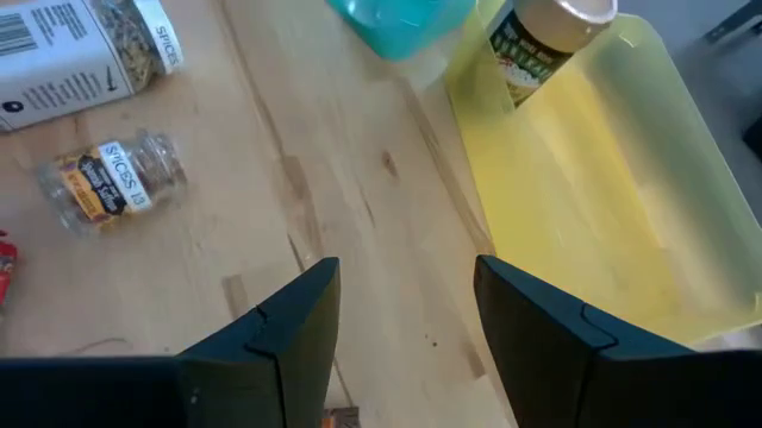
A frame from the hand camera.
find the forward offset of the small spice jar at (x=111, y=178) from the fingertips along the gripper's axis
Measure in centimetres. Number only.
7.7
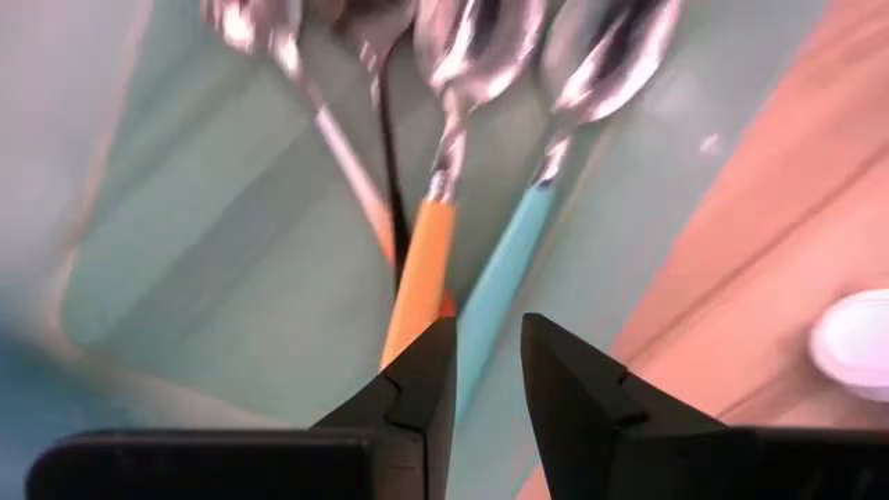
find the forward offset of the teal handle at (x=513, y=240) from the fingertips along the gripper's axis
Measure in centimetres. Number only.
7.0
